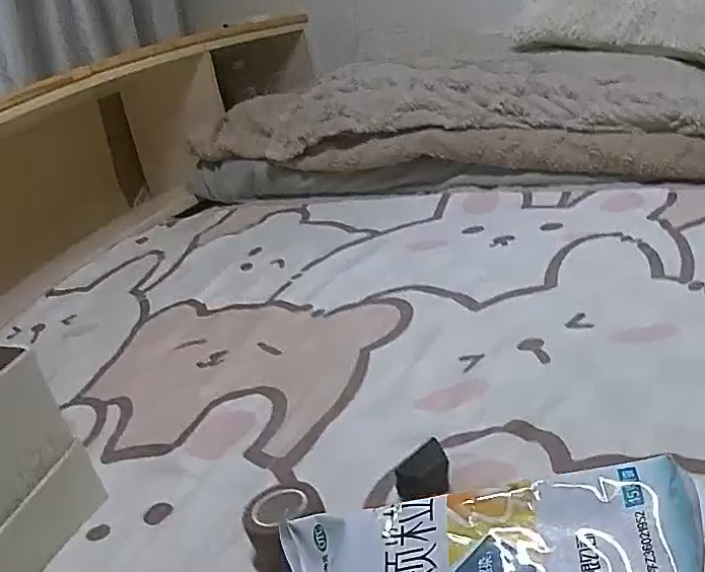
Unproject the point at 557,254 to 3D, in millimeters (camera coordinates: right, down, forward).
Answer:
(184, -33, 554)

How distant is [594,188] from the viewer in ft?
2.407

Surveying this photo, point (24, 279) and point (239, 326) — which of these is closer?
point (239, 326)

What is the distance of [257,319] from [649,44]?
68.0cm

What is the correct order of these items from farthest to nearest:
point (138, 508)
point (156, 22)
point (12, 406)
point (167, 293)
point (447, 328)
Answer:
point (156, 22) → point (167, 293) → point (447, 328) → point (138, 508) → point (12, 406)

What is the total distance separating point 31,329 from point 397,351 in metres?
0.511

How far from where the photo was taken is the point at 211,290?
2.301 feet

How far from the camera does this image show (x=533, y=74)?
0.842 meters

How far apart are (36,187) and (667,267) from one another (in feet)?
3.472

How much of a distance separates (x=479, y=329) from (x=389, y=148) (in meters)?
0.477

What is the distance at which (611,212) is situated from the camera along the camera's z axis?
628mm

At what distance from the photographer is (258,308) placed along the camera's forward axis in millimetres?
629

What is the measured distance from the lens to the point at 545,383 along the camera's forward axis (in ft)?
1.220

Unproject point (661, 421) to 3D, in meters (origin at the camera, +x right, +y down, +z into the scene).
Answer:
(0.168, 0.070, 0.307)

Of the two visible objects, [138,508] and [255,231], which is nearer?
[138,508]

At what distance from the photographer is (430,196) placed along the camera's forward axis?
0.810 metres

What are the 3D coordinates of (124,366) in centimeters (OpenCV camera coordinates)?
(-22.5, 6.5, 58.4)

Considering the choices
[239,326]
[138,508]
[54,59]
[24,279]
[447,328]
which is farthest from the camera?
[54,59]

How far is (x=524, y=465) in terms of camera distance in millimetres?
306

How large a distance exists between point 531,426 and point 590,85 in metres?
0.620

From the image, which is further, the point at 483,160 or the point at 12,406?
the point at 483,160

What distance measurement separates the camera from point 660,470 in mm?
108

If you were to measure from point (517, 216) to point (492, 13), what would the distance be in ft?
2.294
